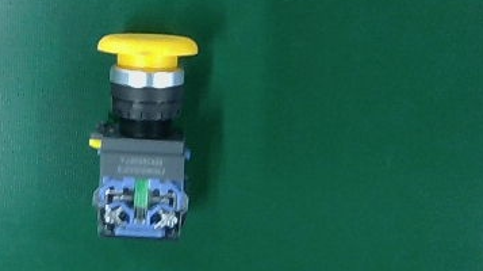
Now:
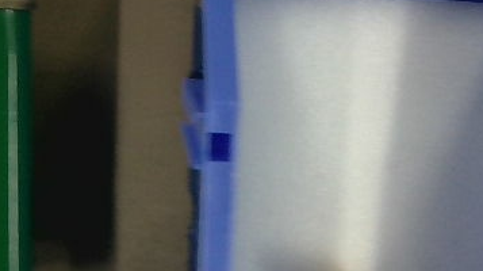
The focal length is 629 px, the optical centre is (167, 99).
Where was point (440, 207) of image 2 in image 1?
out of view
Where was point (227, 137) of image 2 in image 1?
out of view
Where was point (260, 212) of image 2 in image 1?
out of view
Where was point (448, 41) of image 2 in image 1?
out of view
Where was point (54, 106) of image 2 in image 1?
out of view
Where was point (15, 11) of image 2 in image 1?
out of view
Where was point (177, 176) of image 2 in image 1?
out of view
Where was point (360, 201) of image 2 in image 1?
out of view
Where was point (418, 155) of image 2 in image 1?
out of view
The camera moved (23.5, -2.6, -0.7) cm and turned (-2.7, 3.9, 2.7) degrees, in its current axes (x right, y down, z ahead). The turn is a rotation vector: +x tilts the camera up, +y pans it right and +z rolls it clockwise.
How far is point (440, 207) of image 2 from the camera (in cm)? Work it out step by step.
Match in image 1: out of view, so can't triangulate
Depth ≈ 33.7 cm
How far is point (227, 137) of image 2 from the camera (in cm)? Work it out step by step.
Match in image 1: out of view, so can't triangulate
Depth ≈ 21.9 cm
